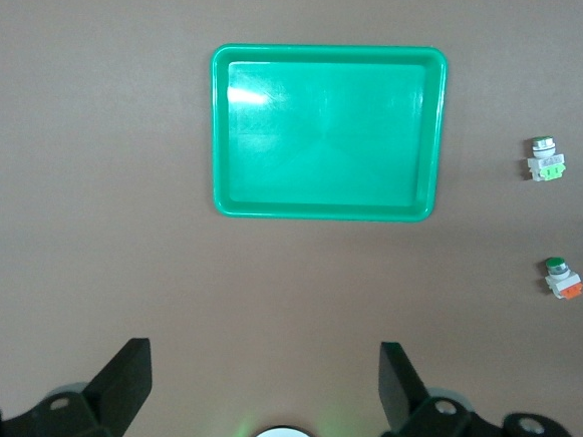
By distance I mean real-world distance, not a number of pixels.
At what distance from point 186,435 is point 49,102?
0.632m

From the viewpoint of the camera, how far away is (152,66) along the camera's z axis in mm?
579

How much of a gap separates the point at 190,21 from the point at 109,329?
20.82 inches

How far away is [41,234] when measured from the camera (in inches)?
25.43

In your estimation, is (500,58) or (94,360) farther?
(94,360)

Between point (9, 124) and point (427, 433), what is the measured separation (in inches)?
28.61

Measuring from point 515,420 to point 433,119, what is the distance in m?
0.530

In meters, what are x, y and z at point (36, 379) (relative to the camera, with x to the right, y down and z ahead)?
(-0.472, 0.298, 0.713)

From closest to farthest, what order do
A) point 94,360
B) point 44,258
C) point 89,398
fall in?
1. point 89,398
2. point 44,258
3. point 94,360

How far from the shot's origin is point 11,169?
0.621 meters

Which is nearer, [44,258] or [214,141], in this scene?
[214,141]

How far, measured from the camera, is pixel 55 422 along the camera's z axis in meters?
0.096

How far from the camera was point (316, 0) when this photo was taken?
0.553 metres

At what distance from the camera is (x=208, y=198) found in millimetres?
624

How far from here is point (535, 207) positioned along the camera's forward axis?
24.20 inches

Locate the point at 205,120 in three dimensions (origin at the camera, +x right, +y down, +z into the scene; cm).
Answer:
(-13.2, -15.0, 59.6)

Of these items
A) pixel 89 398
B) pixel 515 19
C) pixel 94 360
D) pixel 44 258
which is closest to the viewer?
pixel 89 398

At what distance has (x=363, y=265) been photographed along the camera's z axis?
2.111 feet

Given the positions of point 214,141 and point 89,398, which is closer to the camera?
point 89,398

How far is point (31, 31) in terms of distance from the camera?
57.2cm

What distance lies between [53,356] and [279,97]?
24.04 inches

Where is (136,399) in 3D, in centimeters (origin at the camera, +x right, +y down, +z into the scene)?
(-5.6, 6.5, 13.9)
